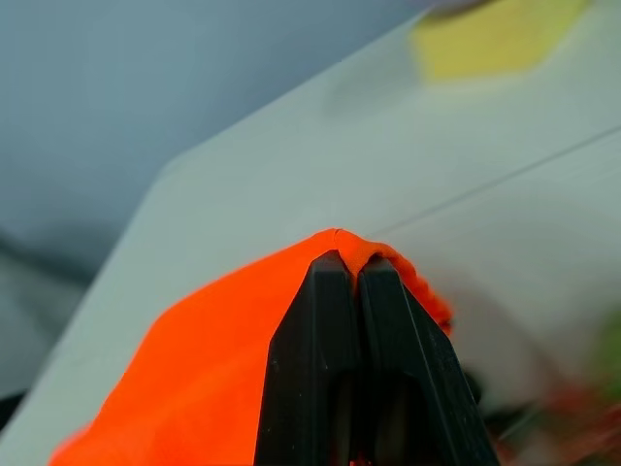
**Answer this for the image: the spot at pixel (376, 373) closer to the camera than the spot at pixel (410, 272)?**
yep

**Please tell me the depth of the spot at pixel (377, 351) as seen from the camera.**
0.062 metres

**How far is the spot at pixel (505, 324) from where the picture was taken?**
0.156 metres

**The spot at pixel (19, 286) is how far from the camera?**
0.795 metres

